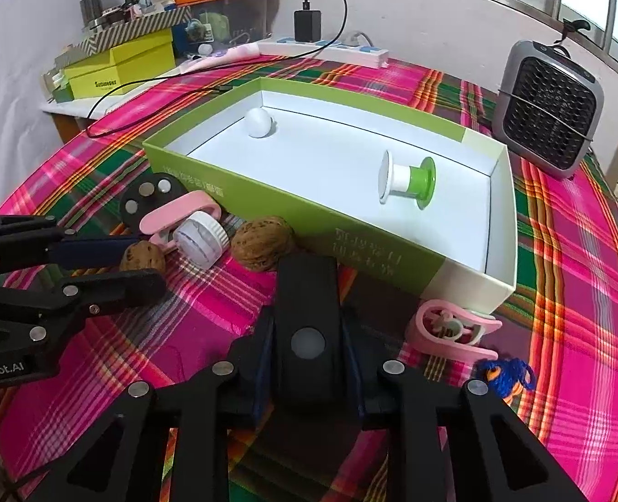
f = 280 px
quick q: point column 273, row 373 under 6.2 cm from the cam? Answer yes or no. no
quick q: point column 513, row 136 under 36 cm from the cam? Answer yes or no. yes
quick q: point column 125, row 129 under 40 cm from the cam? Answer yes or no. yes
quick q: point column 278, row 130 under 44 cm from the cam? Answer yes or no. yes
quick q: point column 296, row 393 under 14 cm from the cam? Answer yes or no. yes
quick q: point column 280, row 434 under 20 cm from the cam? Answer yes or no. yes
